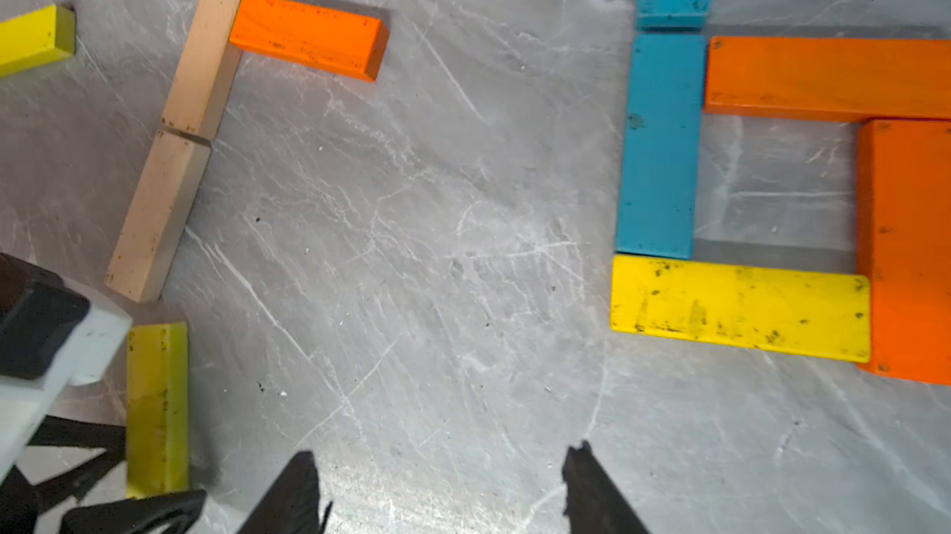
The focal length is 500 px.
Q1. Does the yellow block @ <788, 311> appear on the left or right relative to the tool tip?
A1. Right.

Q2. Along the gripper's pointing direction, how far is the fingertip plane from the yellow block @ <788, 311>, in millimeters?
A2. About 92 millimeters.

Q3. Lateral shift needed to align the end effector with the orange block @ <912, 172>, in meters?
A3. 0.175 meters to the right.

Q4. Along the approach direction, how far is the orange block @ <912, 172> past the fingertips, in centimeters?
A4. About 11.0 centimeters.

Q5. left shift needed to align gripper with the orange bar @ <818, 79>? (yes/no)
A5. No.

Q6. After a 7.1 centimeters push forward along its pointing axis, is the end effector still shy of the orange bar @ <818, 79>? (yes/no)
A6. Yes.

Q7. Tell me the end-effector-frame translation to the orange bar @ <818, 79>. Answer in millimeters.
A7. 148 millimeters to the right, 37 millimeters up, 137 millimeters forward.

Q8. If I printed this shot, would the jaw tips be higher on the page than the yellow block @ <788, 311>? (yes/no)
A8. No.

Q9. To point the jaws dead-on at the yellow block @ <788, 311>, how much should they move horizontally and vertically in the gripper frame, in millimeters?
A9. 131 millimeters to the right, 35 millimeters down.

